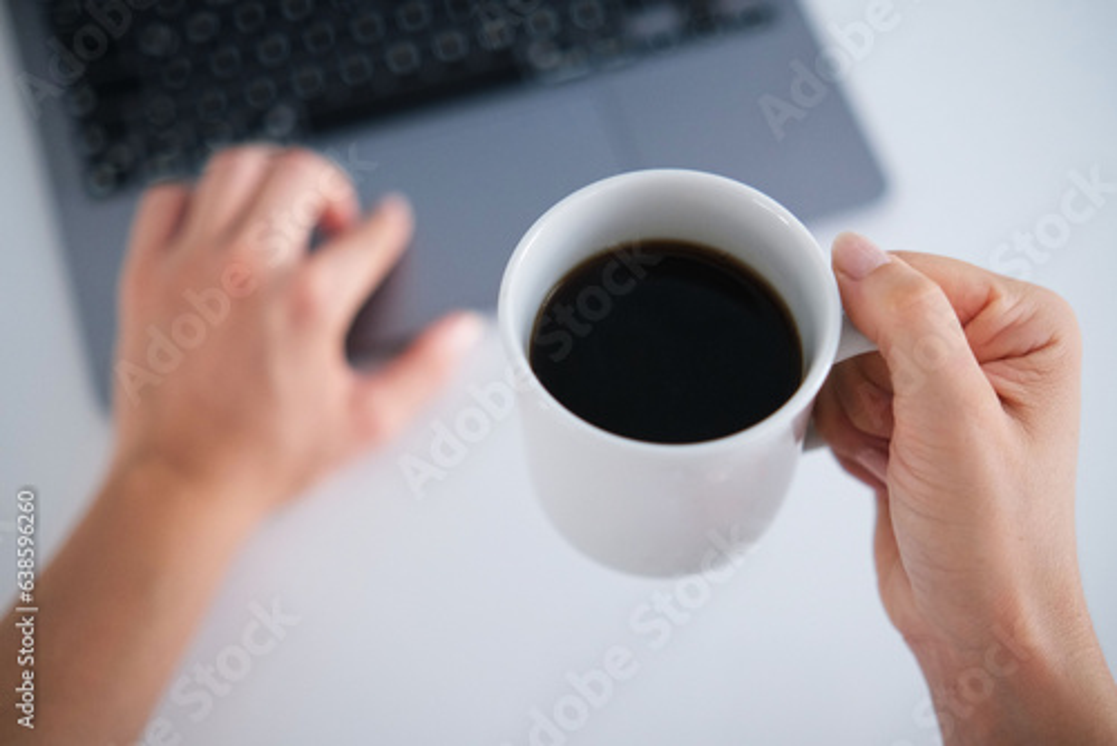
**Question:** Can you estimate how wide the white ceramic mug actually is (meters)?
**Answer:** 0.091 metres

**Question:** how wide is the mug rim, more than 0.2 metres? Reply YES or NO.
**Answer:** NO

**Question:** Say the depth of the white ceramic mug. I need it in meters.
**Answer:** 0.365 metres

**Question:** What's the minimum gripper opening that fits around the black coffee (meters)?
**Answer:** 0.073 metres

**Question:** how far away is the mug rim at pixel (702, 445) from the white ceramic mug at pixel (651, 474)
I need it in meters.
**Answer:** 0.016 metres

